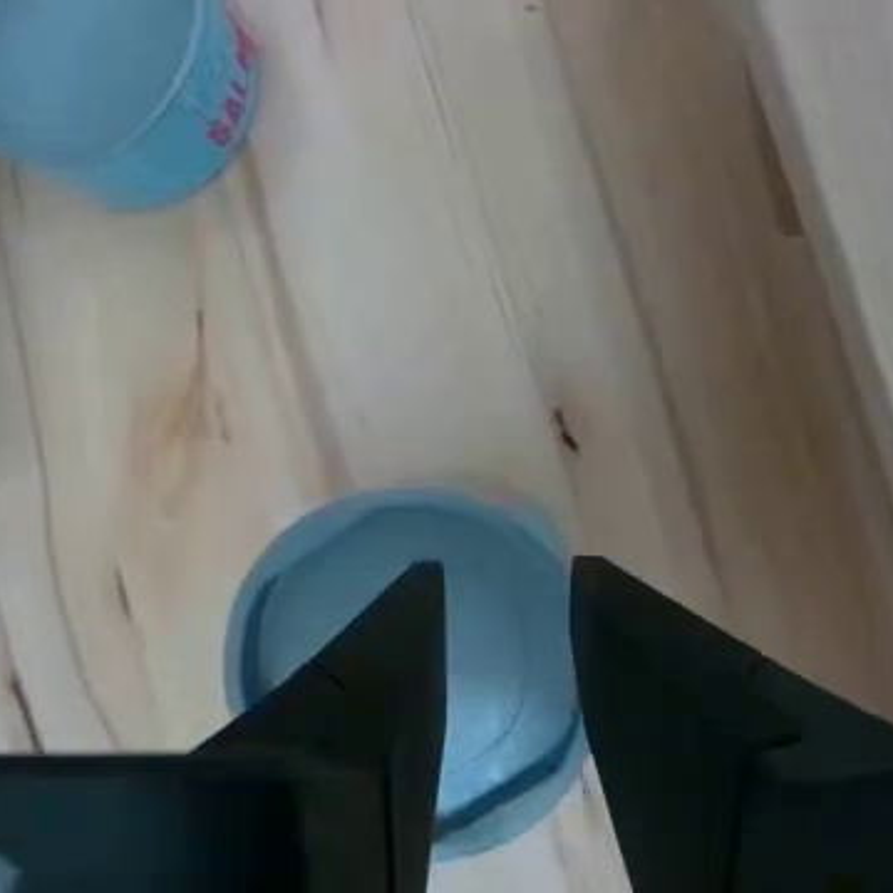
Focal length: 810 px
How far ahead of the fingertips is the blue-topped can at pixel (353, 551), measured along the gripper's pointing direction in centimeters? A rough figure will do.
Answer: Still 3 cm.
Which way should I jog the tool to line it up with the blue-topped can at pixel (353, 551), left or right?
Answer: It's left for the blue-topped can at pixel (353, 551).
